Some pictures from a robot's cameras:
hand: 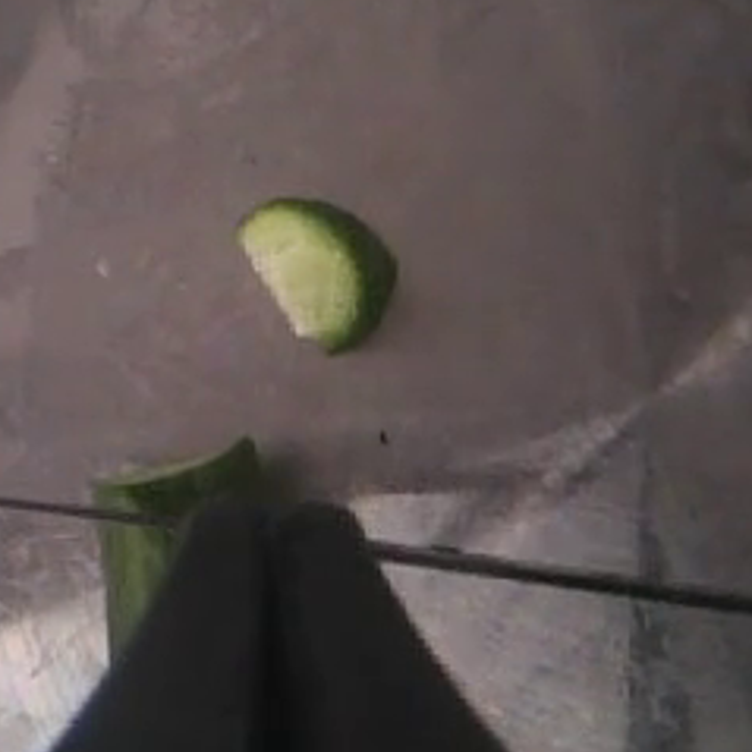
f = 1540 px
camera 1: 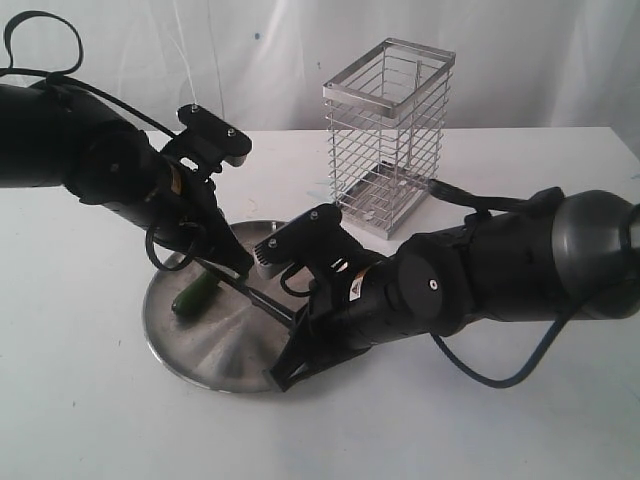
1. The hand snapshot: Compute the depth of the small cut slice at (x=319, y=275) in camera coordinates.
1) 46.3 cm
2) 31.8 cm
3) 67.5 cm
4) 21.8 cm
4) 21.8 cm
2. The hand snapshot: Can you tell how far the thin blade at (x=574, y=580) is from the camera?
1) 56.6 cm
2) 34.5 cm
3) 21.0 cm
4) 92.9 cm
3) 21.0 cm
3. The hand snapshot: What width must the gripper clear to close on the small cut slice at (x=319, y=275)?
1.8 cm.
